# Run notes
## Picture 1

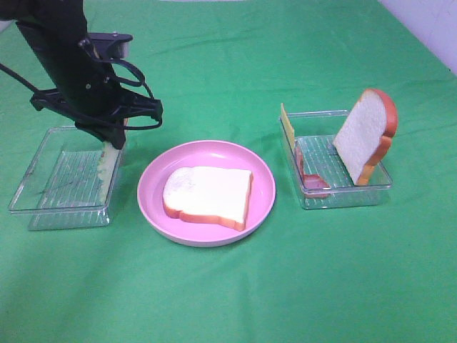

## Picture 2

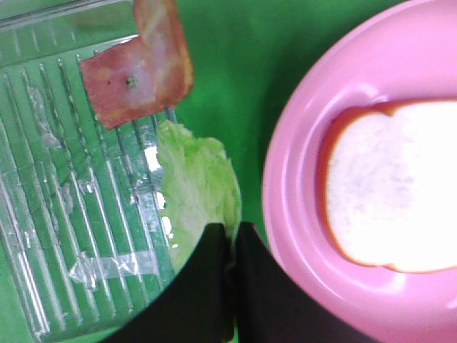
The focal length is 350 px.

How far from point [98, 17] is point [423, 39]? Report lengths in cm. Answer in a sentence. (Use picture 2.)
It comes to 18.6 cm.

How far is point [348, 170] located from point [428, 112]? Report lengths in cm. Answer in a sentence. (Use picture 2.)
My estimate is 5.3 cm.

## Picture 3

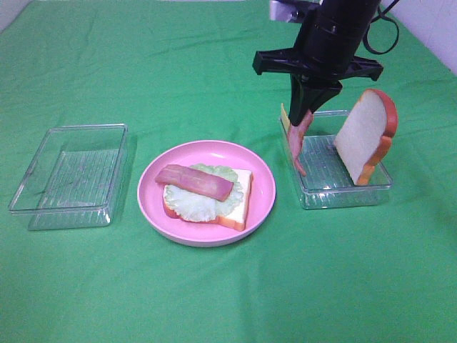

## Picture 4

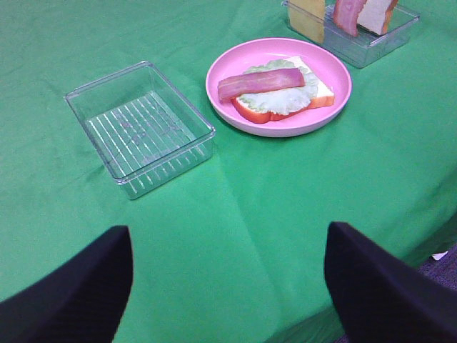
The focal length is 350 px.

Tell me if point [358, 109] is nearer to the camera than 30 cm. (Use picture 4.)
Nope.

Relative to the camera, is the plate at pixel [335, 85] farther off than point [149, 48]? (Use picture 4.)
Nope.

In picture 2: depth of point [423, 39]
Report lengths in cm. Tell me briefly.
Maybe 20.1 cm.

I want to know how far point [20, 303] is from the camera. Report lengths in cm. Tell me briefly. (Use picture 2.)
Looks like 22.4 cm.

